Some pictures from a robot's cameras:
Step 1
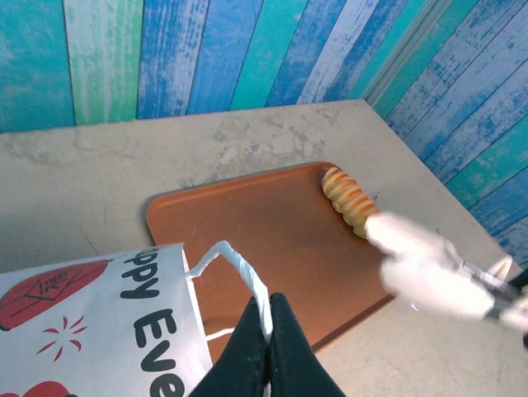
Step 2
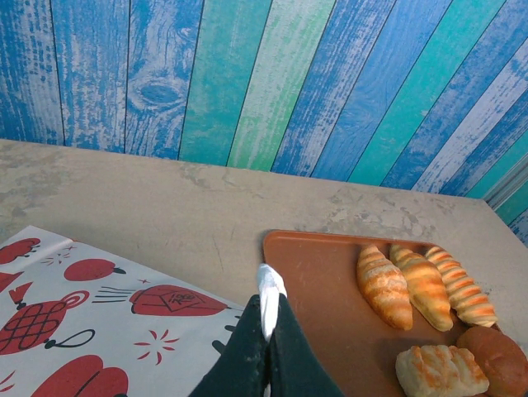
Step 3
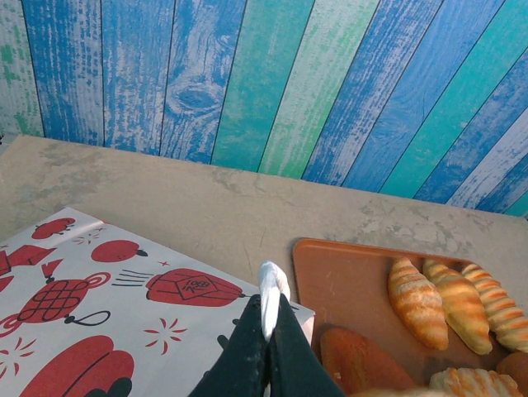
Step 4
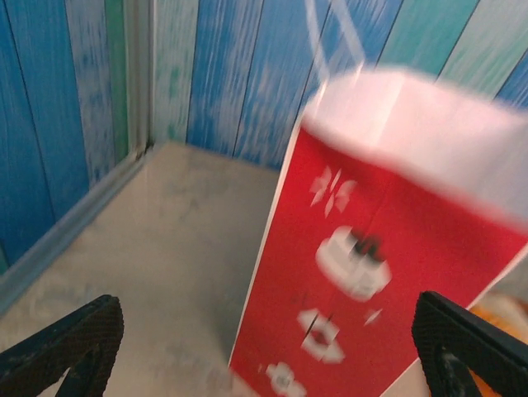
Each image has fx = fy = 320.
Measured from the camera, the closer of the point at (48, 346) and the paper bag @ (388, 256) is the point at (48, 346).
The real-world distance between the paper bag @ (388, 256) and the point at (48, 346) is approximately 14.3 cm.
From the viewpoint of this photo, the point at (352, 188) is 15.8 cm away.
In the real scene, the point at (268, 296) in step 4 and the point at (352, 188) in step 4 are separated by 11.3 cm, point to point.
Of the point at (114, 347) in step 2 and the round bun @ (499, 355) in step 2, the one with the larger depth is the round bun @ (499, 355) in step 2.
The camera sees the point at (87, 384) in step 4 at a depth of 8.0 cm.
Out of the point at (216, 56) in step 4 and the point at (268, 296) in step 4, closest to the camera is the point at (268, 296) in step 4.
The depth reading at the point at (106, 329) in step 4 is 8.7 cm.
